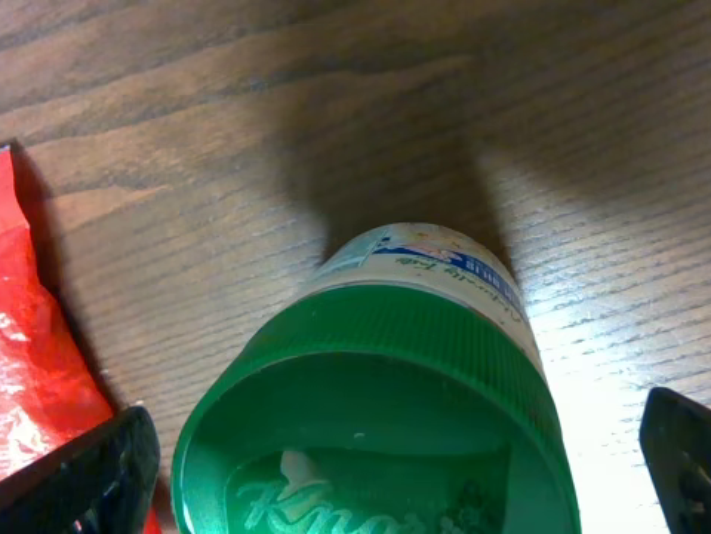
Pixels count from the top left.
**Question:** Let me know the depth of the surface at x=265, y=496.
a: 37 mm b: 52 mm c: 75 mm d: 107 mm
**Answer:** c: 75 mm

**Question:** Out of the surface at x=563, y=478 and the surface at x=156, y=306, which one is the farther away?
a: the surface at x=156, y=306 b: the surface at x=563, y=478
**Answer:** a: the surface at x=156, y=306

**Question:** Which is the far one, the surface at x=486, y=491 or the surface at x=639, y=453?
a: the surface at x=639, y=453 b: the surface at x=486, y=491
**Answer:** a: the surface at x=639, y=453

